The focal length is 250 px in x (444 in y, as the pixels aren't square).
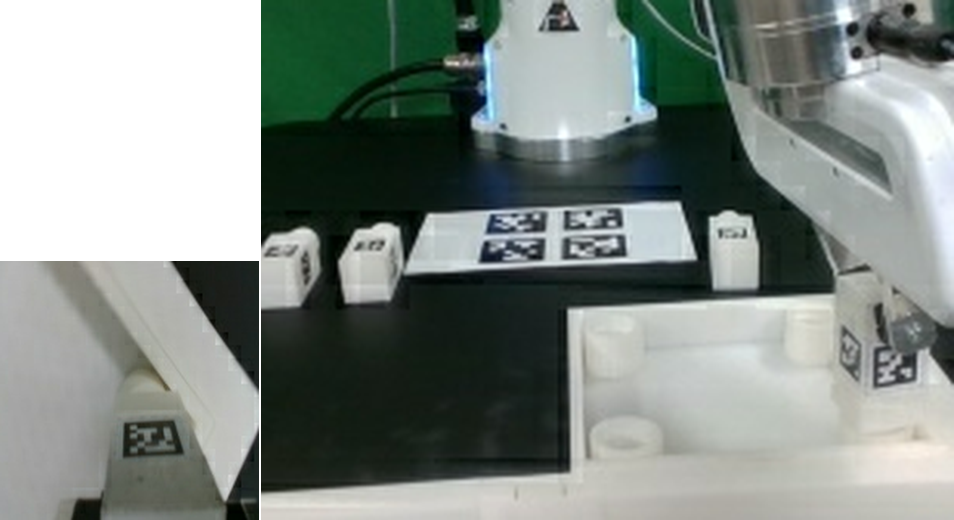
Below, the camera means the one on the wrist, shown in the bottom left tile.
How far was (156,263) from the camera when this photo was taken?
0.120 m

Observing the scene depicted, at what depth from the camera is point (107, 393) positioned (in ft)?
0.503

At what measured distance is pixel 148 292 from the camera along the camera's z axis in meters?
0.122

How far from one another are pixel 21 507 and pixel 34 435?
27 millimetres

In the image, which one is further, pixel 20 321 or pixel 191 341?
pixel 20 321

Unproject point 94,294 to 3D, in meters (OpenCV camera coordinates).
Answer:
(-0.020, -0.031, 0.146)

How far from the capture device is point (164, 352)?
12.5cm

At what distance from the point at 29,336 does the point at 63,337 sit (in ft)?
0.062

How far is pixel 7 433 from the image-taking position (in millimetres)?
155

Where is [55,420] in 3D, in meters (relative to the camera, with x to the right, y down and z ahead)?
(-0.044, 0.010, 0.154)

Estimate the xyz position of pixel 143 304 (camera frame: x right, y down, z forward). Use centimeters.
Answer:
(0.7, -2.3, 12.2)

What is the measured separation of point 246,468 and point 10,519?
14.9cm

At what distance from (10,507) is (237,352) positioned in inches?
5.85

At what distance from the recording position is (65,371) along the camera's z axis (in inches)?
5.95

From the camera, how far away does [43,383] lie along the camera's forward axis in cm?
15.2

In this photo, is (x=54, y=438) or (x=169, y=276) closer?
(x=169, y=276)

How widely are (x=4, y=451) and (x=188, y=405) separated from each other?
109mm

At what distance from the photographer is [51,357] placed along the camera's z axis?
0.492 ft

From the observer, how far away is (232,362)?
12.7 cm

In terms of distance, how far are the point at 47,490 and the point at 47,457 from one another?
0.038ft
